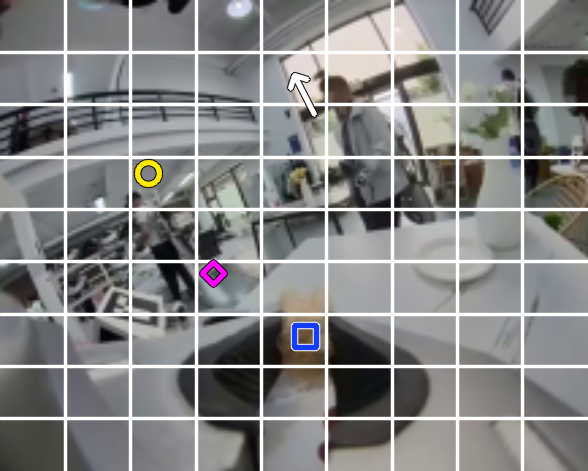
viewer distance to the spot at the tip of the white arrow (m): 3.7
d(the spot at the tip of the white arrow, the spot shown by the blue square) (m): 5.6
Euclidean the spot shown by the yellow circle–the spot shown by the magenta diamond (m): 2.9
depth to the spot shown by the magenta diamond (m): 3.2
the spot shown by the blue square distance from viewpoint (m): 0.1
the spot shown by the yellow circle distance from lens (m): 3.5
